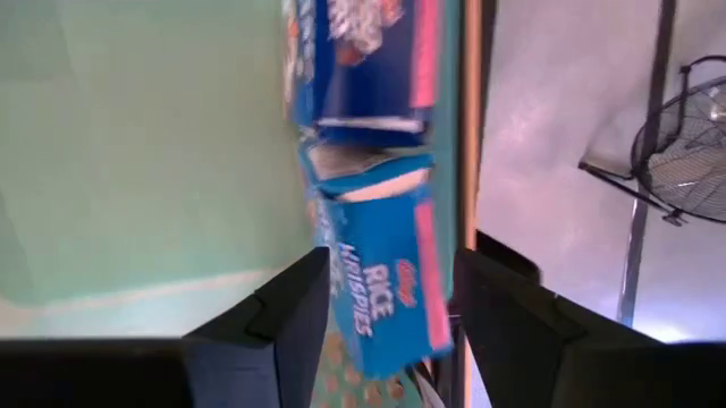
### In the left-right direction, how far is the blue cereal box located at (374, 272) from the fingers, in centimetres? Reply in plain English.
0.6cm to the left.

### Still short of the blue cereal box located at (374, 272) after the jaws advance 3cm straight ahead?
No

### How far up or down in the gripper frame must the TCP shift to be aligned with the blue cereal box located at (374, 272), in centimetres? Reply in plain English.
1.0cm down in the wrist view.

